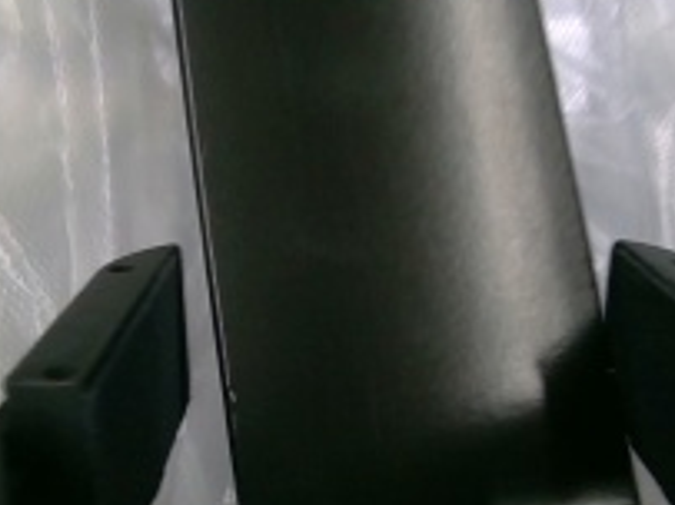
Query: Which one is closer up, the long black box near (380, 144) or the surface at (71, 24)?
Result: The long black box near (380, 144)
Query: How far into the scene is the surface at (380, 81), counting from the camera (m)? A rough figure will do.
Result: 0.09 metres
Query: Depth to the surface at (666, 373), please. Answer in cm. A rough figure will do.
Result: 8 centimetres
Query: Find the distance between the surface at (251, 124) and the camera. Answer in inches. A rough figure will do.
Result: 4 inches
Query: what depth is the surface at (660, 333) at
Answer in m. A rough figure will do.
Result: 0.08 metres
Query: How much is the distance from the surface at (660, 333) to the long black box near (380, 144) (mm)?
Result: 40 millimetres
